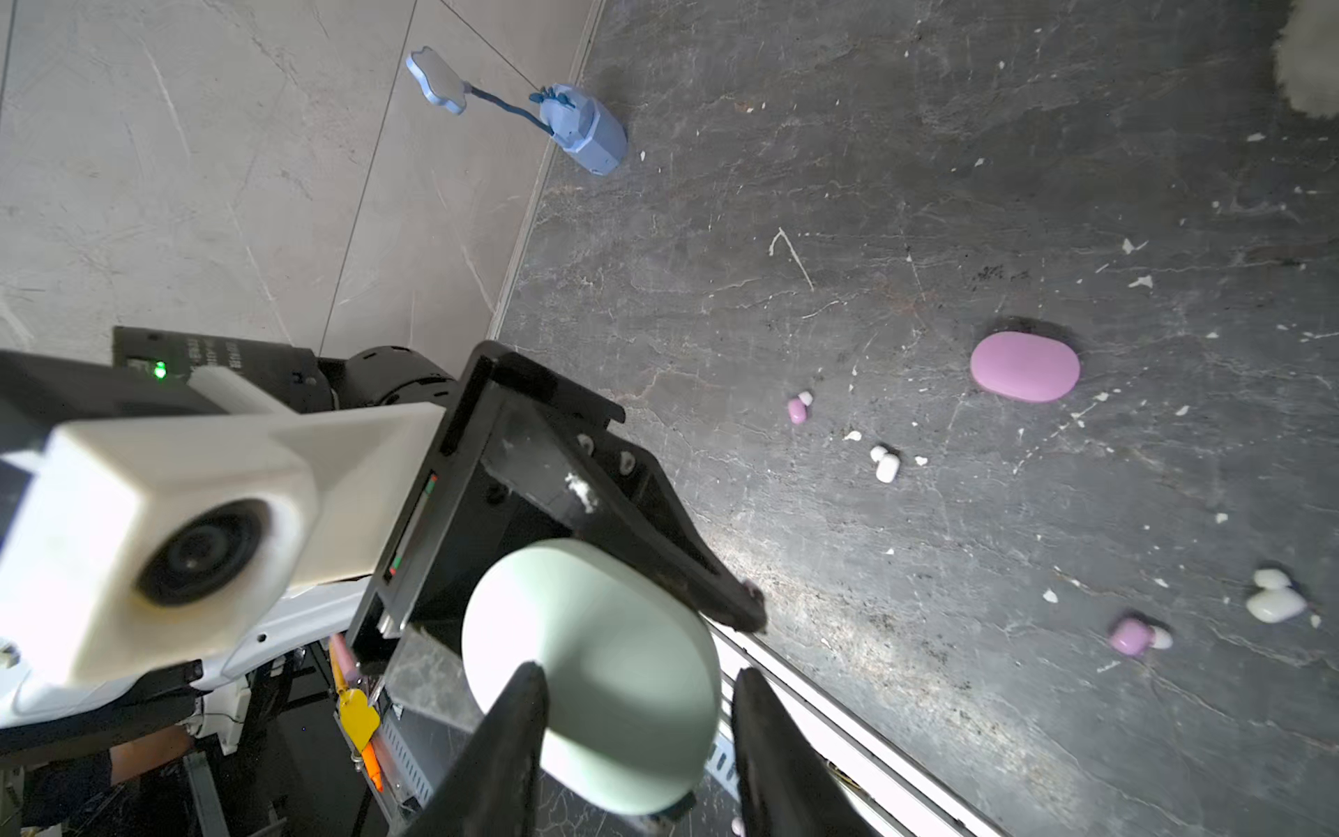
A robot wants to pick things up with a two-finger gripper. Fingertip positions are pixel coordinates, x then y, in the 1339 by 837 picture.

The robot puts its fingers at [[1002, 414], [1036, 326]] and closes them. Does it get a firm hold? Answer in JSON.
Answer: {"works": true}

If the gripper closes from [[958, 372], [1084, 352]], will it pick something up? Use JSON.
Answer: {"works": true}

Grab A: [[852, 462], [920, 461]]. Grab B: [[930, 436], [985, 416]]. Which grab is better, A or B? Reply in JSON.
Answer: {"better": "A", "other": "misses"}

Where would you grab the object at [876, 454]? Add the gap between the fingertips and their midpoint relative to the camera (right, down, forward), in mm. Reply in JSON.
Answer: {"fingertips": [[863, 470], [911, 451]], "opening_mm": 38, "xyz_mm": [197, 32, 378]}

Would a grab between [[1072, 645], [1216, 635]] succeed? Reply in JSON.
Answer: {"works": true}

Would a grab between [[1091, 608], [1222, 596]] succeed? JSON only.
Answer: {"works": false, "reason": "slips"}

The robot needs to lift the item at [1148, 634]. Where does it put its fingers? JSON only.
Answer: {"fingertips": [[1098, 582], [1182, 693]]}

